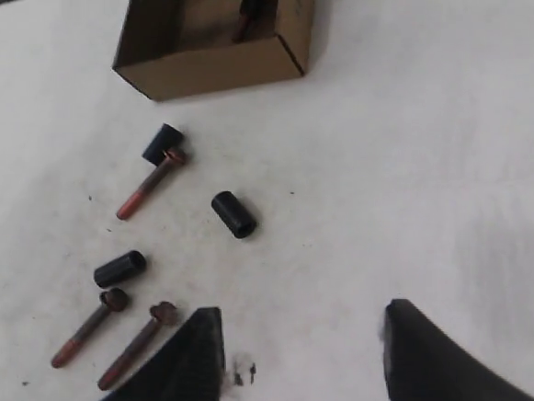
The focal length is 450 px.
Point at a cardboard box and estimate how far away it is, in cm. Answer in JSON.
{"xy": [185, 52], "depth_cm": 32.1}
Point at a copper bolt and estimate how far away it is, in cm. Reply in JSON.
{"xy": [175, 160], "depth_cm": 34.6}
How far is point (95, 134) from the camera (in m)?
0.394
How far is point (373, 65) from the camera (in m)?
0.317
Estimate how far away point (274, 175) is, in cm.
31.6
